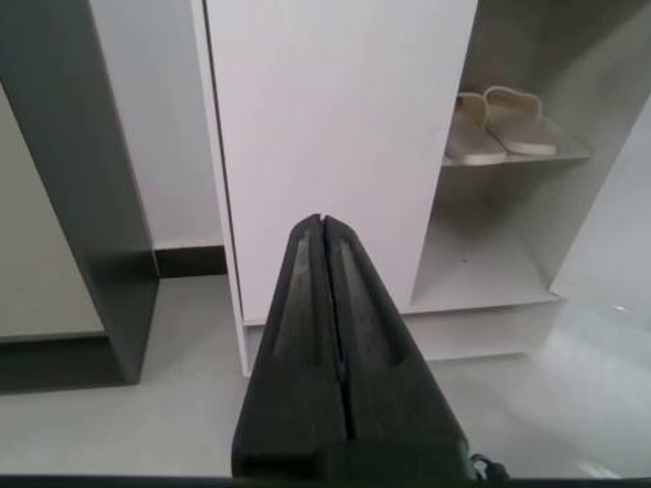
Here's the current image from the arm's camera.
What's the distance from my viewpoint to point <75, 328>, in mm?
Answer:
about 558 mm
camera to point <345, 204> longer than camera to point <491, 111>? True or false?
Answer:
false
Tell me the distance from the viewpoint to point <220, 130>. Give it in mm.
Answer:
about 425 mm
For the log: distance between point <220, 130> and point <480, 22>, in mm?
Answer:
about 446 mm
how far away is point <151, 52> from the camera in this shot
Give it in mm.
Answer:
about 602 mm
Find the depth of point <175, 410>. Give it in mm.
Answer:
about 630 mm
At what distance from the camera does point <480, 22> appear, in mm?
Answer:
about 653 mm
